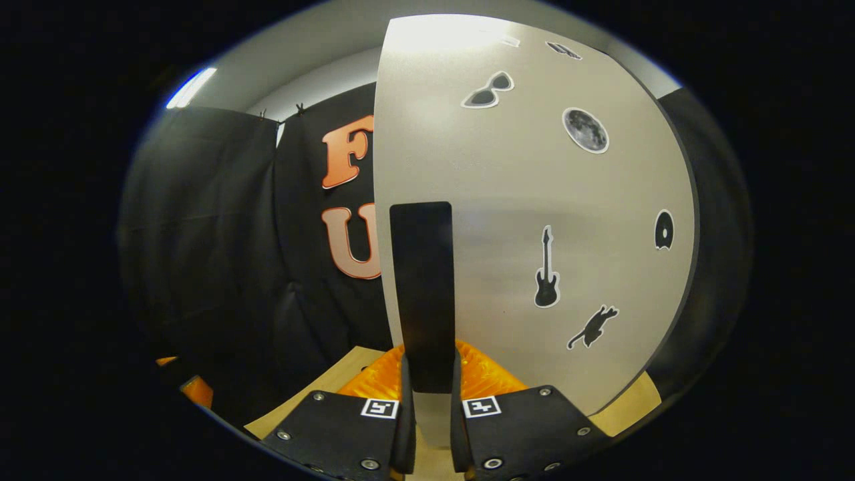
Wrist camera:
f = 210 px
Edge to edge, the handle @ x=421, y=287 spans 3.3 cm.
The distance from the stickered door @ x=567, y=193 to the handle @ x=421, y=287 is 13.3 cm.
